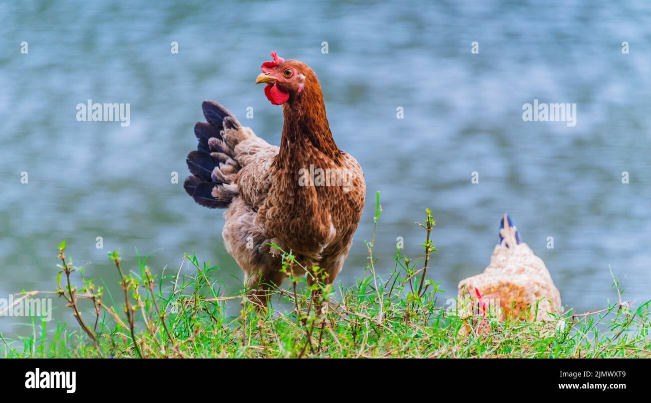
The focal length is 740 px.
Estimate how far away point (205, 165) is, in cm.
132.0
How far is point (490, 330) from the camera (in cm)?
90.8
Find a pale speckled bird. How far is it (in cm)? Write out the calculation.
Location: (513, 281)
Edge pixels: (491, 255), (548, 319)
Size in the image = √((548 − 491)² + (319 − 255)²) = 86 px
True size ≈ 14.0 cm
Distance from the camera = focal length × true size ÷ size in the image = 740 × 14.0 ÷ 86 = 120.5 cm
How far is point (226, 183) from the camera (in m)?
1.272
